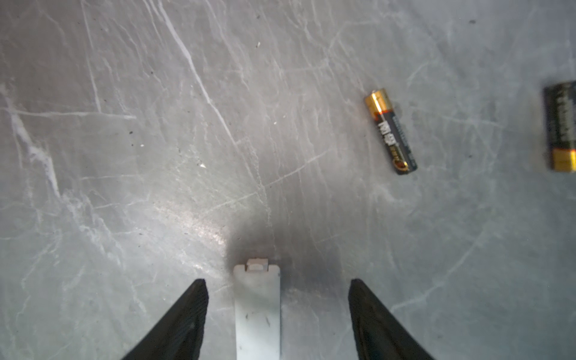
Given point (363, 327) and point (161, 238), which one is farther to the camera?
point (161, 238)

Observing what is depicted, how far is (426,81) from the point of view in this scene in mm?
110

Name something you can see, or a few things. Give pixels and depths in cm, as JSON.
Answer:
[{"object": "small white battery cover", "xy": [257, 311], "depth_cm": 11.1}]

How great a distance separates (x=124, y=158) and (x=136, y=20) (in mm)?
72

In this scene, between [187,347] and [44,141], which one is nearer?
[187,347]

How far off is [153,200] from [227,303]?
0.071 meters

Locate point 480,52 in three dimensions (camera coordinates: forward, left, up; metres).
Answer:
(0.109, -0.108, 0.062)

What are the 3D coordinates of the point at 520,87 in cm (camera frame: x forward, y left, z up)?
(10.9, -12.9, 4.4)

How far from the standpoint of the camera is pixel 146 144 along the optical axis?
11.5 centimetres

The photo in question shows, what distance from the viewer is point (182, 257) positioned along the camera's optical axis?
0.385 feet

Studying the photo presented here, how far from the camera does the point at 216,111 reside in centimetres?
11.3

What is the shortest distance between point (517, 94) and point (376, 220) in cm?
9.9

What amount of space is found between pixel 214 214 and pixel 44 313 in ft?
0.387

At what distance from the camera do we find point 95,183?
0.117 meters

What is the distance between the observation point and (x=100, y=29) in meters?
0.113

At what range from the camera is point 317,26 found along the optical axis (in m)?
0.110

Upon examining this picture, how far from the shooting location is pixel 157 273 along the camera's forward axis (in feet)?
0.388

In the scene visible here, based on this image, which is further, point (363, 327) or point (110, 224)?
point (110, 224)
